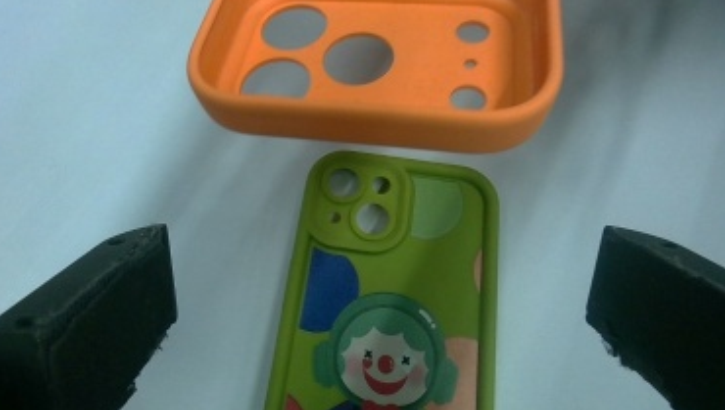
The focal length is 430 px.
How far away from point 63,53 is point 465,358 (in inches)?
8.86

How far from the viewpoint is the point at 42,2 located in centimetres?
20.9

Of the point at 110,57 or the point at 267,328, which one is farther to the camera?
the point at 110,57

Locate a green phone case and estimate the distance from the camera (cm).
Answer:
(388, 320), 15.0 cm

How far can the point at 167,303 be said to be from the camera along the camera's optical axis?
0.08 m

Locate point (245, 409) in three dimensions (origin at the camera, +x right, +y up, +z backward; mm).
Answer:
(-42, -73, -149)

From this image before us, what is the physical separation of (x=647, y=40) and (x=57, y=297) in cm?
25.7

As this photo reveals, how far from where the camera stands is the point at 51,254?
165 mm

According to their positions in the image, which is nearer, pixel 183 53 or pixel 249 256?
pixel 249 256

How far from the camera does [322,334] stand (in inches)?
5.81

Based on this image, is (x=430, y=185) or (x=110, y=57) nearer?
(x=430, y=185)

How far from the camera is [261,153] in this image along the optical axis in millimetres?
184

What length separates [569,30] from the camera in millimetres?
214

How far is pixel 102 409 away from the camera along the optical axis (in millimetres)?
64

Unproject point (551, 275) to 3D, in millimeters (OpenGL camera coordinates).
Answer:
(75, -28, -171)

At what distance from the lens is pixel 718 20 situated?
0.22 m

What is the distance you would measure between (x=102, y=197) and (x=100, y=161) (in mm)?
17

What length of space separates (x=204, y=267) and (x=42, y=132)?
101mm

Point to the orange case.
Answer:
[388, 61]
